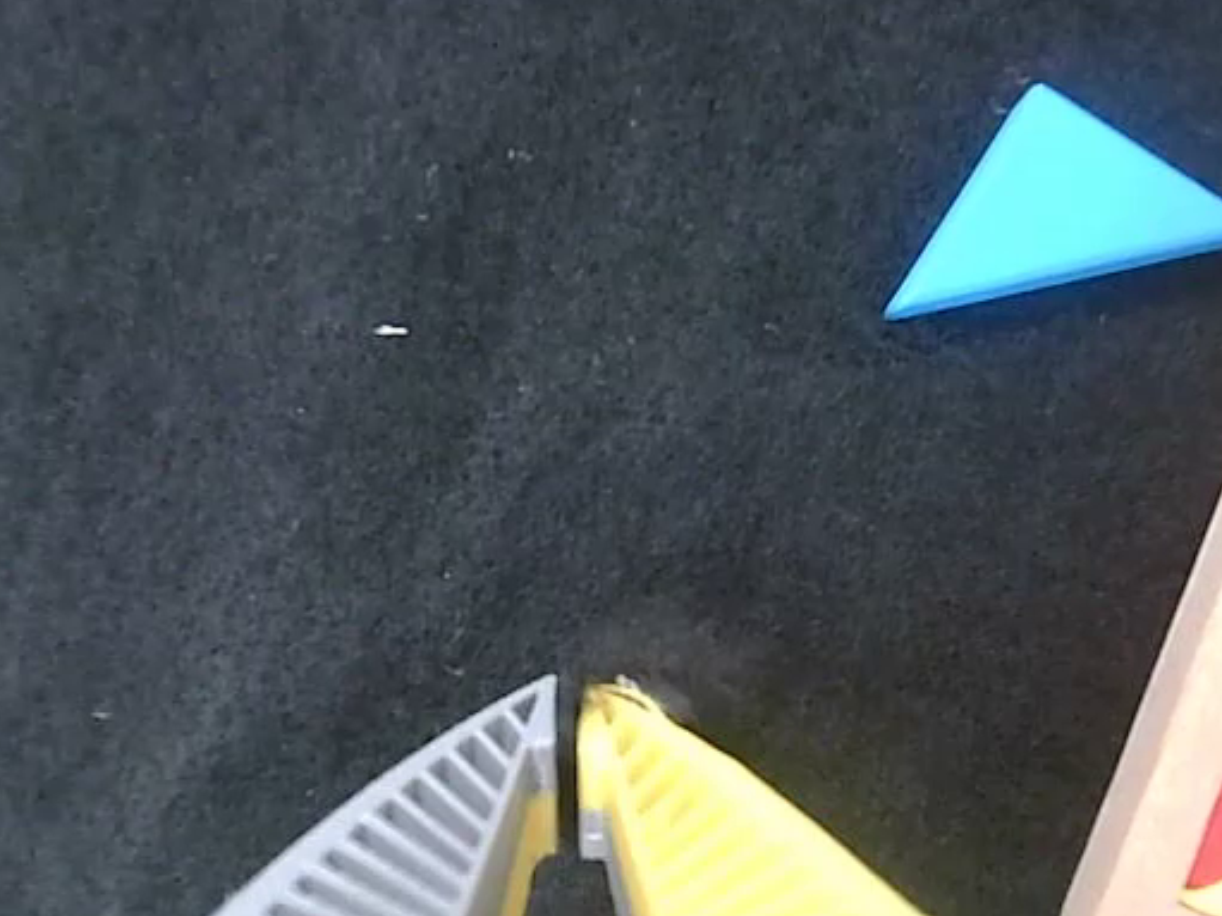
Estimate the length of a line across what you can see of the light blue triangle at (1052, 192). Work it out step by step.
True size ≈ 2.5 cm
Opposite edges: (1030, 88), (1073, 284)
Size in pixels = √((1073 − 1030)² + (284 − 88)²) = 201 px
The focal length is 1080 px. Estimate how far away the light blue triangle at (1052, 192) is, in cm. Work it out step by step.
Depth = focal length × true size ÷ size in pixels = 1080 × 2.5 ÷ 201 = 13.4 cm
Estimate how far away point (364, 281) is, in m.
0.15
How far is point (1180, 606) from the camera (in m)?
0.14
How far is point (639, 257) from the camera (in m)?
0.15
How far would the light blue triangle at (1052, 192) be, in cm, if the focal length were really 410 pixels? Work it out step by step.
Depth = focal length × true size ÷ size in pixels = 410 × 2.5 ÷ 201 = 5.1 cm
